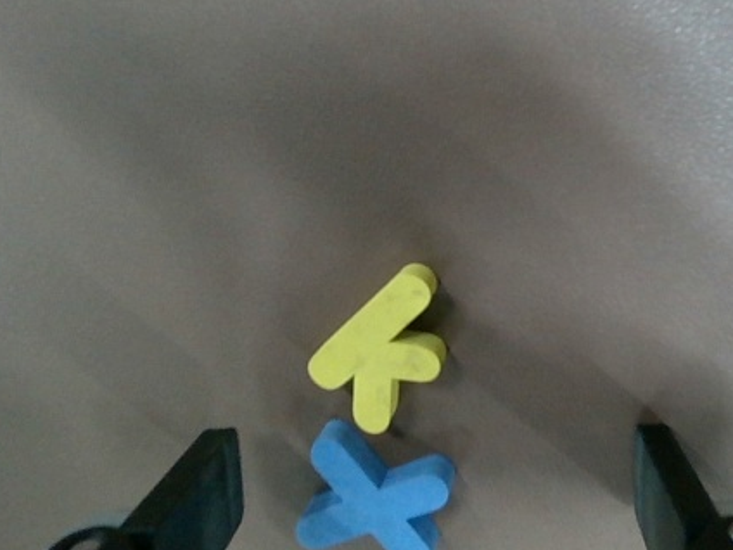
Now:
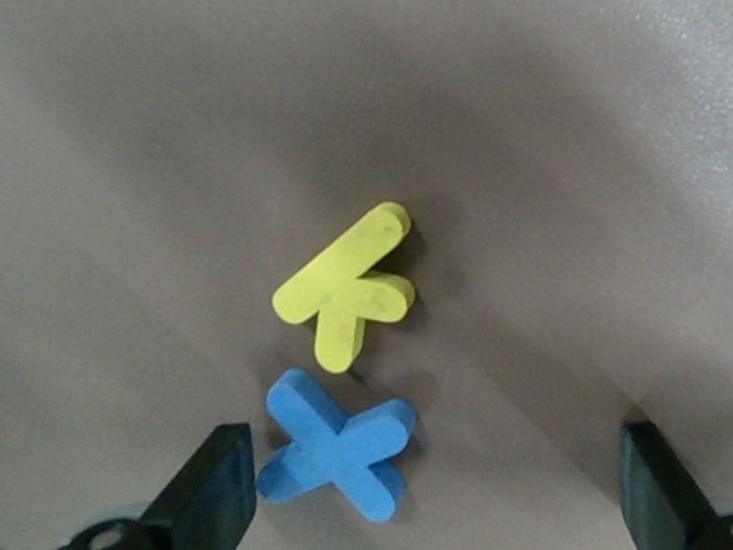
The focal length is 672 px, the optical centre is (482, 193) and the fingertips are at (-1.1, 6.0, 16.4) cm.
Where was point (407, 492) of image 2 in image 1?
[447, 538]
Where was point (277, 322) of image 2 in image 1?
[313, 383]
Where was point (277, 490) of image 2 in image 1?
[317, 538]
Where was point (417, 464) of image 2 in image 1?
[450, 509]
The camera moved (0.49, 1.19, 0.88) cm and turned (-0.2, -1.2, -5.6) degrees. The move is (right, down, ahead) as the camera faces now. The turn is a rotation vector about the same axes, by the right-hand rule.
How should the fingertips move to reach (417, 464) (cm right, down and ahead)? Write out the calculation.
Same point in image 1: (450, 509)
Lens distortion: small
Without the rotation = (450, 509) rotated by (0.2, 1.2, 5.6) degrees = (434, 502)
Shift in y = 502 - 464 = 38 px
Pixels from centre = 502 - 193 = 309 px
Depth = (focal length × move down - pixels from centre × move ahead) / shift = (672 × 1.19 - 309 × 0.88) / 38 = (799.68 - 271.92) / 38 = 527.76 / 38 = 13.9 cm
Right of the camera = (x - centre x) × depth / focal length = (417 - 482) × 13.9 / 672 = -1.3 cm
Down from the camera = (y - centre y) × depth / focal length = (464 - 193) × 13.9 / 672 = 5.6 cm
Offset = (right, down, depth) - fingertips = (-1.3, 5.6, 13.9) - (-1.1, 6.0, 16.4) = (-0.2, -0.4, -2.5) cm
Between the fingers? yes
